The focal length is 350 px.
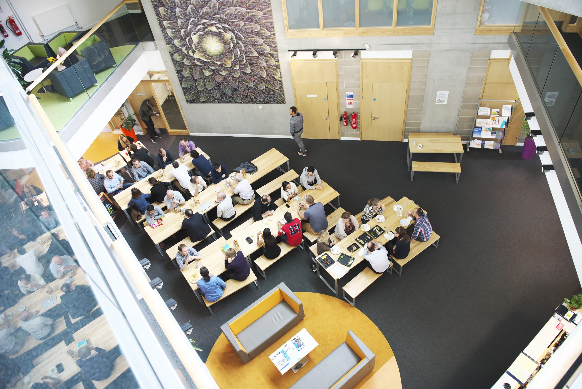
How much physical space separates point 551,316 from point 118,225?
29.3 ft

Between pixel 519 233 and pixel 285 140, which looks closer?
pixel 519 233

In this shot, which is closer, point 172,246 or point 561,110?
point 561,110

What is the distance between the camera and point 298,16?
27.2ft

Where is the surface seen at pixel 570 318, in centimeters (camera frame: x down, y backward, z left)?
(174, -496, -394)

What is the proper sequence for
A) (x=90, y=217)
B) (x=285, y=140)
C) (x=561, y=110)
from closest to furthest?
(x=90, y=217) < (x=561, y=110) < (x=285, y=140)

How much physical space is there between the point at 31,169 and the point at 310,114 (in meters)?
8.94

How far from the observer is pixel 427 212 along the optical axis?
7.84 m

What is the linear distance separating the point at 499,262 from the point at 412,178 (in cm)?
269

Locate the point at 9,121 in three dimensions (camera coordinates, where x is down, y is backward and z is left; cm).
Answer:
(-41, -196, 157)

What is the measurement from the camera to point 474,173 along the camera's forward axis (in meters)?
8.57

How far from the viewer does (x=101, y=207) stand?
2014 millimetres

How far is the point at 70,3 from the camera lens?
10.0m

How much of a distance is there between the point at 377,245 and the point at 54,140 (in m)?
5.20

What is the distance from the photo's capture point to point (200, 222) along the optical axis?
23.5 feet

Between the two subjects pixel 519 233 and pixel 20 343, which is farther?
pixel 519 233

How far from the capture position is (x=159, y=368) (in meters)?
0.94

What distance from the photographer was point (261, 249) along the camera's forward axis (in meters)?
7.52

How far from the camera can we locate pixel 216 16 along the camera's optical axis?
864 centimetres

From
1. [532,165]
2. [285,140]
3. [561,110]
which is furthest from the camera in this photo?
[285,140]

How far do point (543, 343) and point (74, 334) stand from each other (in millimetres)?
5968

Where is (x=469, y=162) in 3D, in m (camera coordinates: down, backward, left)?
(-0.81, -8.87, -4.49)

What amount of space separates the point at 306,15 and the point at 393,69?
2414mm
